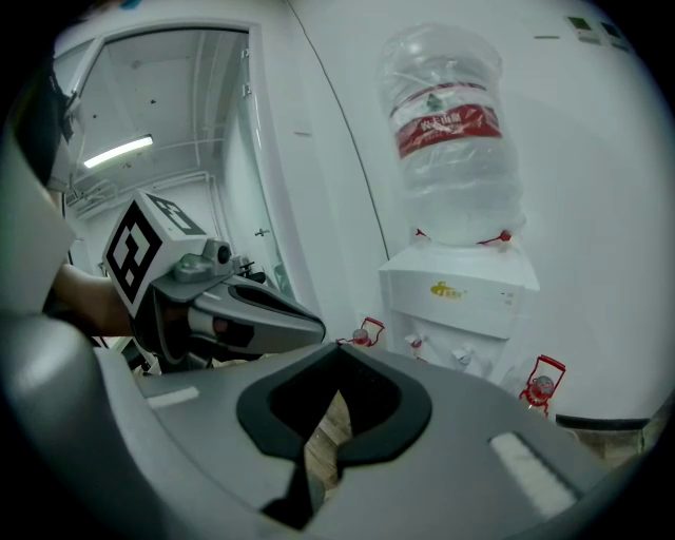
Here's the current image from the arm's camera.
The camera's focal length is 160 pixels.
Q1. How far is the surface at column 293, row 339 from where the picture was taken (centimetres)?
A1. 11.1cm

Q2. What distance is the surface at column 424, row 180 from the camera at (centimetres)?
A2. 24.7cm

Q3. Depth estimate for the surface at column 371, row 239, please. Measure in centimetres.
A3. 67.5cm

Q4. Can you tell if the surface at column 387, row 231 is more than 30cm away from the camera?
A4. yes

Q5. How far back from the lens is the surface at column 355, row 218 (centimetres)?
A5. 69.7cm

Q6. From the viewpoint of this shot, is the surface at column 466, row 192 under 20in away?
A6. yes

